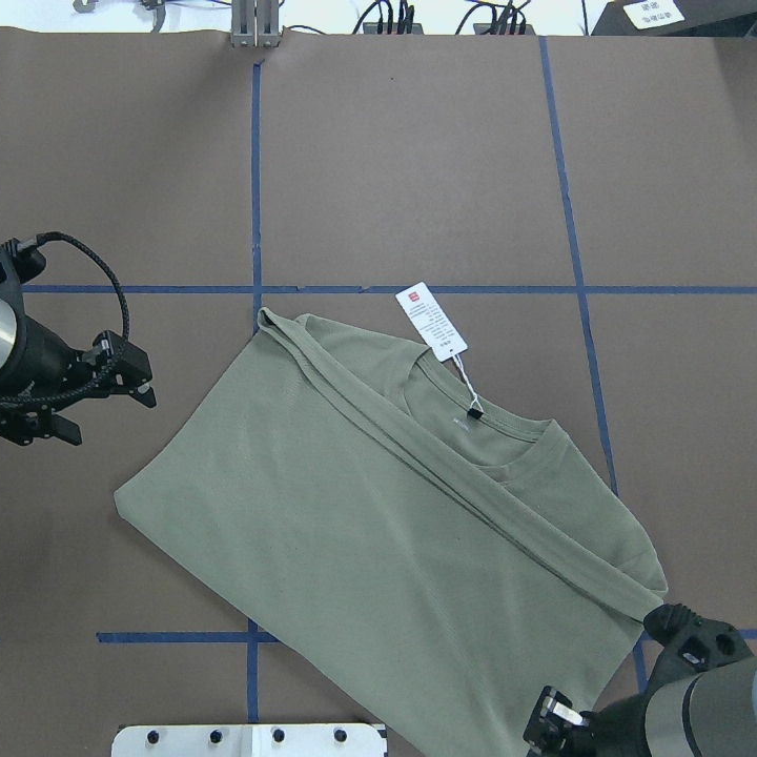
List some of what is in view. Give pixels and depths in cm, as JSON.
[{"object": "aluminium frame post", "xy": [253, 23], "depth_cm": 99.1}, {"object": "metal clamp bracket", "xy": [158, 7], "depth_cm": 118.7}]
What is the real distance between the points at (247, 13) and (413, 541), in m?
0.707
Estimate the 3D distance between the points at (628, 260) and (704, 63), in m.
0.349
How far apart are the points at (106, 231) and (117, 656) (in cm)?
50.5
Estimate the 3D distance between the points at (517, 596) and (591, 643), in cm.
8.0
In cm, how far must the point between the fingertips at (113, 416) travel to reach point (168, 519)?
13.5
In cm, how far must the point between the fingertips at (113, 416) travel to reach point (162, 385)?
14.9
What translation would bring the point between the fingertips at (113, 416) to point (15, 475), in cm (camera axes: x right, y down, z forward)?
-13.2, 7.1, 10.6
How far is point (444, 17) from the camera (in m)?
1.193
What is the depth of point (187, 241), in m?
0.927
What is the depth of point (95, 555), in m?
0.788
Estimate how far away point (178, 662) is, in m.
0.745
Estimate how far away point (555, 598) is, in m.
0.764
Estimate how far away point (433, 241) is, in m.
0.929
